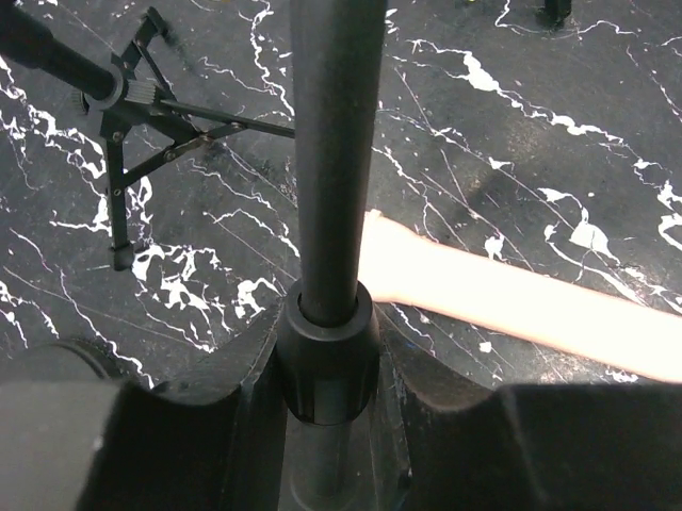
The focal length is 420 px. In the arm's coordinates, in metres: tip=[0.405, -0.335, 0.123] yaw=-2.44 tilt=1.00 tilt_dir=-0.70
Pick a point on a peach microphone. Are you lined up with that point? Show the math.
Peach microphone: pixel (512, 298)
Spot straight below the gripper: (372, 307)
Offset right in the picture: about 0.073 m
Offset up in the picture: about 0.005 m
Picture right, in the arm's axes = (cos(yaw), sin(yaw)) = (cos(-2.44), sin(-2.44)) = (-0.764, -0.645)
Picture up, in the arm's axes = (-sin(yaw), cos(yaw)) = (0.645, -0.764)
Move = offset right * picture right + offset up * picture up = 0.073 * (-0.764, -0.645) + 0.005 * (0.645, -0.764) = (-0.053, -0.051) m
New position = tip + move = (0.405, -0.335) + (-0.053, -0.051) = (0.352, -0.386) m
Length of the move = sqrt((-0.053)^2 + (-0.051)^2) = 0.074 m
Lined up (within 0.02 m)? 0.074 >= 0.02, so no
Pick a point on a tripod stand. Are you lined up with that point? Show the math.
Tripod stand: pixel (123, 106)
Spot straight below the gripper: (372, 307)
Offset right in the picture: about -0.107 m
Offset up in the picture: about 0.096 m
Picture right, in the arm's axes = (cos(yaw), sin(yaw)) = (cos(-2.44), sin(-2.44)) = (-0.764, -0.645)
Picture up, in the arm's axes = (-sin(yaw), cos(yaw)) = (0.645, -0.764)
Move = offset right * picture right + offset up * picture up = -0.107 * (-0.764, -0.645) + 0.096 * (0.645, -0.764) = (0.144, -0.004) m
New position = tip + move = (0.405, -0.335) + (0.144, -0.004) = (0.549, -0.339) m
Length of the move = sqrt(0.144^2 + (-0.004)^2) = 0.144 m
Lined up (within 0.02 m)? 0.144 >= 0.02, so no
